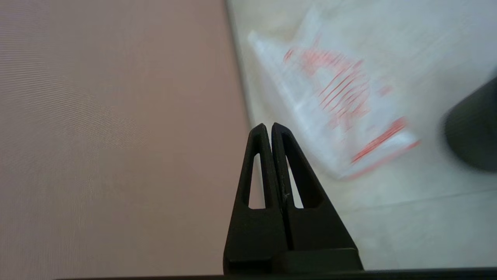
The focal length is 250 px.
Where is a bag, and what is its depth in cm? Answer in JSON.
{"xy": [327, 95], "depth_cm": 67.3}
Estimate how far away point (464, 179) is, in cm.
63.3
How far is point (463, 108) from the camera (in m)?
0.53
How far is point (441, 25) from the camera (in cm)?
73.1
